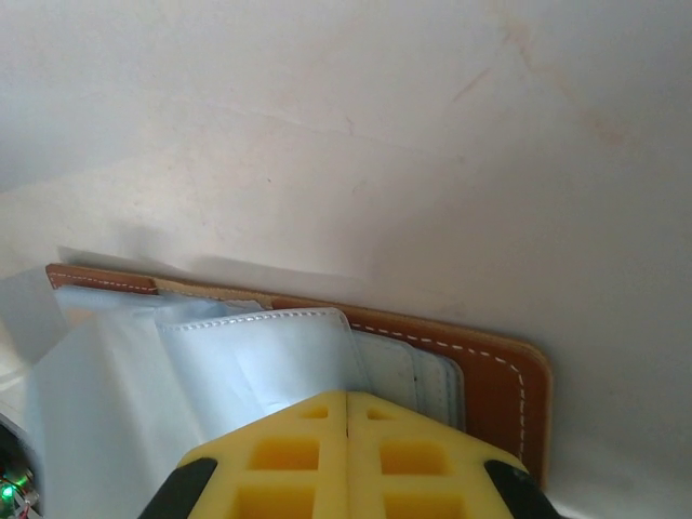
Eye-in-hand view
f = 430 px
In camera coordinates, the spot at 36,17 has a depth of 103 millimetres.
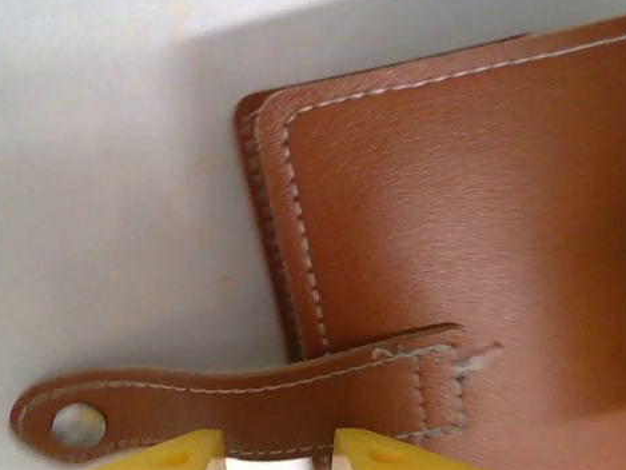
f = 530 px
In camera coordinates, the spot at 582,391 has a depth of 96 millimetres.
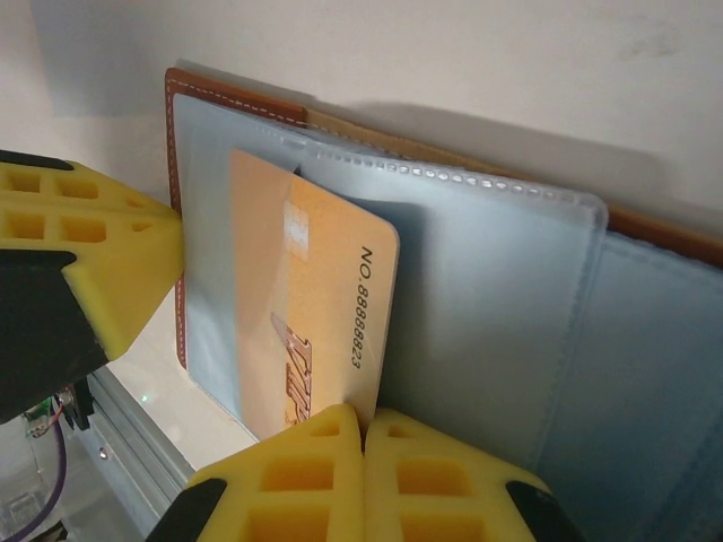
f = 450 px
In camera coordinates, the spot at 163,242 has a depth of 124 millimetres.
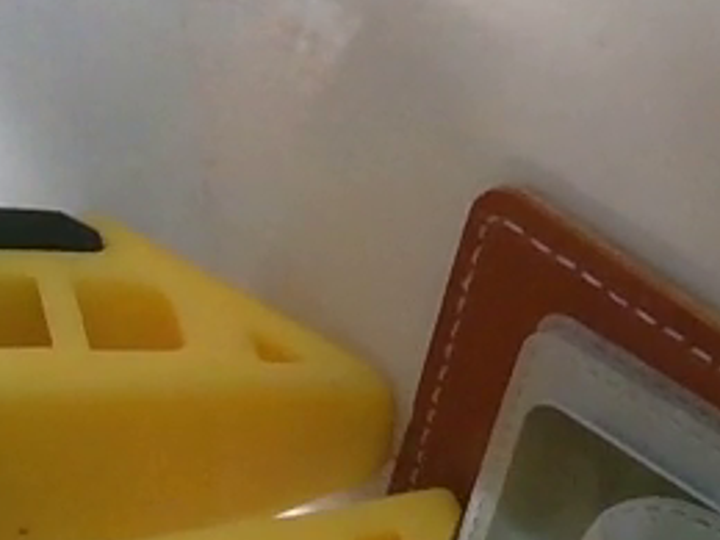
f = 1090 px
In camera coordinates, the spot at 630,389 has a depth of 93 millimetres.
